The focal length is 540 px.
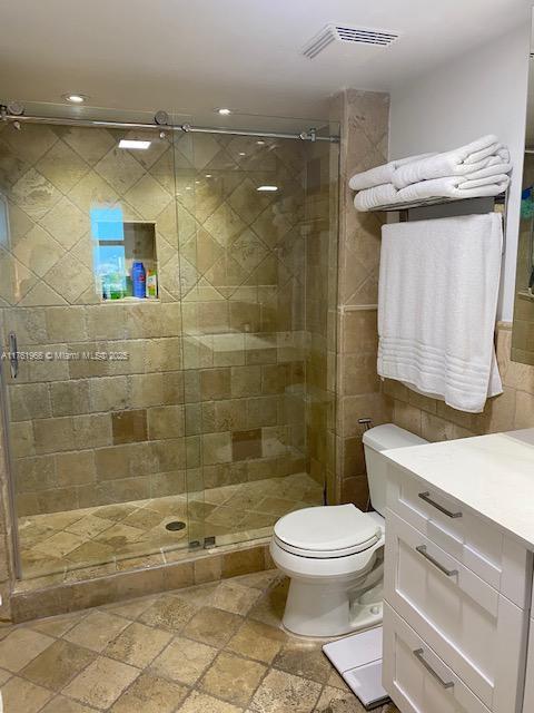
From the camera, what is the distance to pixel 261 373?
312 centimetres

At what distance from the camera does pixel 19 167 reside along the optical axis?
283cm

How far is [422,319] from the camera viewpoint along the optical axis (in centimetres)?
222

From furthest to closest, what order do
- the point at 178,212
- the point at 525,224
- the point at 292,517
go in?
1. the point at 178,212
2. the point at 292,517
3. the point at 525,224

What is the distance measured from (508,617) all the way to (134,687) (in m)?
1.38

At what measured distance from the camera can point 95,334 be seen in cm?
310

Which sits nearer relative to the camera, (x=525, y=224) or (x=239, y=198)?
(x=525, y=224)

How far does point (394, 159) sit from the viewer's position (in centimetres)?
259

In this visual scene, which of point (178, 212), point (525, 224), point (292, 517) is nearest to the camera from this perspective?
point (525, 224)

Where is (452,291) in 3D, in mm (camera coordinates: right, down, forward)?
(693, -243, 2031)

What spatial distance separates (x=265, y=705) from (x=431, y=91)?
8.05 feet

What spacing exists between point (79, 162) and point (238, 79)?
1077 mm

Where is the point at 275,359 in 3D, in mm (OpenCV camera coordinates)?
(48, 16, 3109)

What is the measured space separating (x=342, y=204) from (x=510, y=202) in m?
0.88

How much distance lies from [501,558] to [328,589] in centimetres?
107

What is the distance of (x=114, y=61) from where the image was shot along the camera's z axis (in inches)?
83.5

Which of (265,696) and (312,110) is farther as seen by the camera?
(312,110)

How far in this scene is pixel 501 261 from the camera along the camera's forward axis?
1.93 meters

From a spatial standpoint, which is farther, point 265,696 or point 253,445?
point 253,445

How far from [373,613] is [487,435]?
928 millimetres

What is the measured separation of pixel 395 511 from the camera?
1668 mm

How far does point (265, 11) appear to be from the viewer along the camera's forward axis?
1.67m

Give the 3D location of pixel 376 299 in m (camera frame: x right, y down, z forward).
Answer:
(0.54, -0.28, 2.69)
